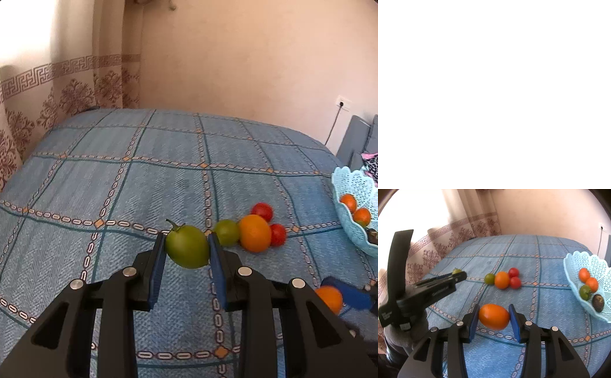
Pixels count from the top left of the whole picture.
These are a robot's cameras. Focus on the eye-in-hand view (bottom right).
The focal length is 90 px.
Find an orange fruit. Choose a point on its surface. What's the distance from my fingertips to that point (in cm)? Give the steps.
Where the fingertips would meet: pixel (494, 309), depth ≈ 12.9 cm
Orange fruit: pixel (494, 317), depth ≈ 9.7 cm
Ahead = object depth − fingertip depth = 9.7 − 12.9 = -3.2 cm
Right of the fingertips ≈ 0.0 cm
Down from the fingertips ≈ 0.1 cm
Straight-line distance = √(ahead² + right² + down²) = √((-3.2)² + 0.0² + 0.1²) = 3.2 cm
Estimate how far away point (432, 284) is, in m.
0.093
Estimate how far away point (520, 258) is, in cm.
27.8
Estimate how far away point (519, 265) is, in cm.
25.4
